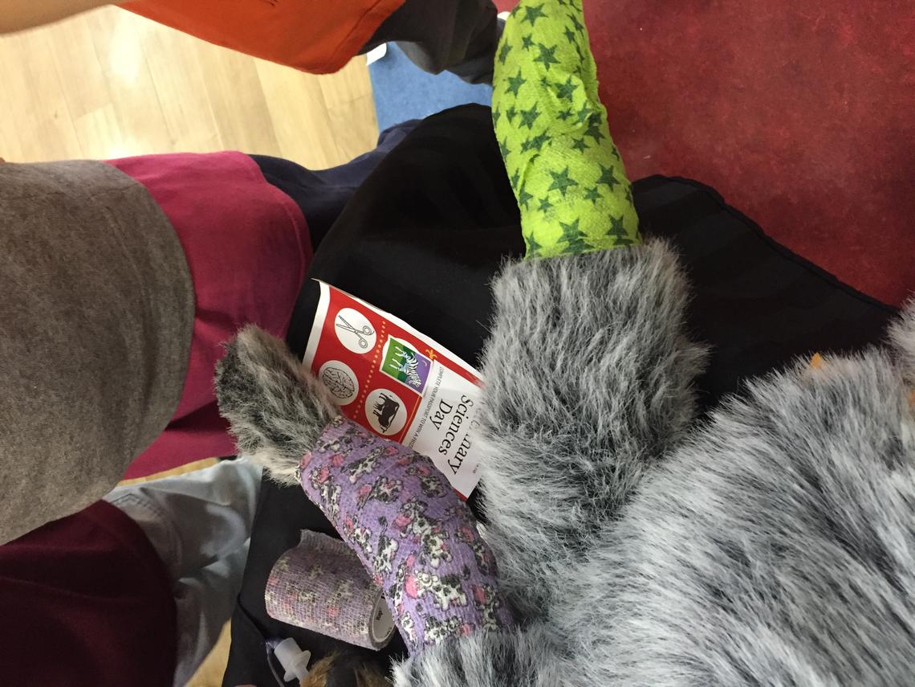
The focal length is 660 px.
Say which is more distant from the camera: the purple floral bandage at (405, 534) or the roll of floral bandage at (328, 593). the roll of floral bandage
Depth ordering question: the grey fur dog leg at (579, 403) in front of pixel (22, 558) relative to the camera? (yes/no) yes
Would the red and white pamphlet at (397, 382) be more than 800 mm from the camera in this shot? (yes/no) no
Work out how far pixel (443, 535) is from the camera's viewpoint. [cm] 31.0 cm
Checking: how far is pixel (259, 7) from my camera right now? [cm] 44.5 cm
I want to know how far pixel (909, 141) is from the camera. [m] 0.513 m
